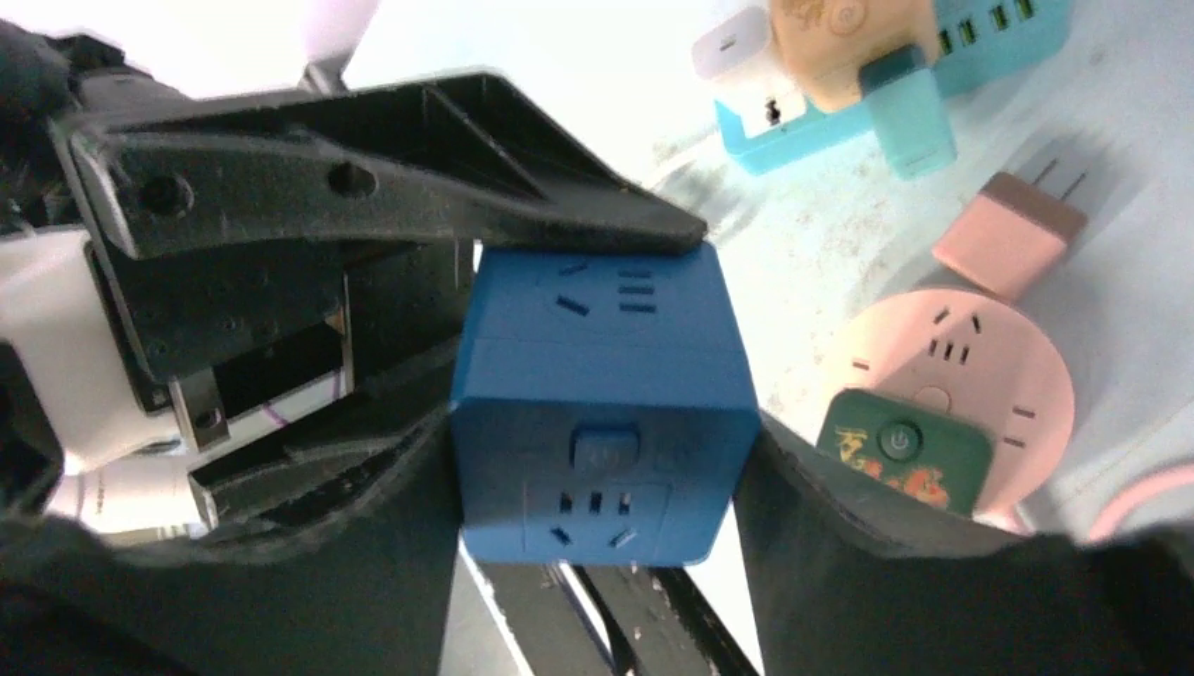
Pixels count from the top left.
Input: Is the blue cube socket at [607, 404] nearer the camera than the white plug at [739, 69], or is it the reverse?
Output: Pretty sure it's the blue cube socket.
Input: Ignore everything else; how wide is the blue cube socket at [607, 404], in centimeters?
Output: Maybe 6 cm.
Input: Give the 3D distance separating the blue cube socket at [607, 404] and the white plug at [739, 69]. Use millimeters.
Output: Roughly 240 mm.
